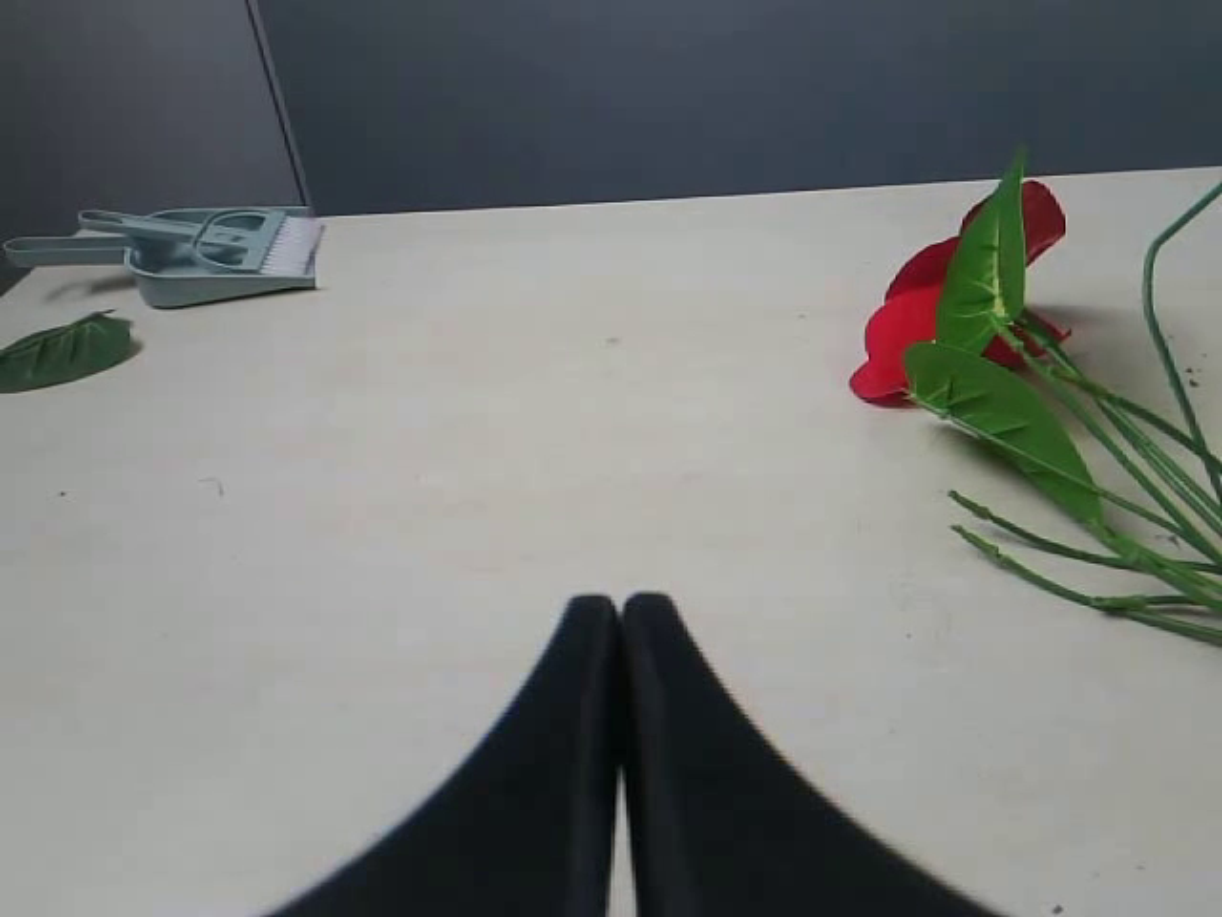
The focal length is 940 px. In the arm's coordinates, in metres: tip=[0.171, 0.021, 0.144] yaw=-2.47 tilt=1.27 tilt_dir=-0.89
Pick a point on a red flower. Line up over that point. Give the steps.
Red flower: at (913, 333)
Going straight down, the gripper lands: below the image
Error right in the image ≈ 0.132 m
Error up in the image ≈ 0.290 m
Image right, in the arm's axes = (cos(yaw), sin(yaw)) = (cos(-2.47), sin(-2.47)) = (-0.783, -0.622)
Image up, in the arm's axes = (-sin(yaw), cos(yaw)) = (0.622, -0.783)
Move = error right × image right + error up × image up = 0.132 × (-0.783, -0.622) + 0.290 × (0.622, -0.783) = (0.077, -0.309) m
Goal = tip + move = (0.171, 0.021) + (0.077, -0.309) = (0.248, -0.288) m
Distance to move = √(0.077² + (-0.309)²) = 0.318 m
Lined up already (within 0.02 m)? 0.318 ≥ 0.02, so no
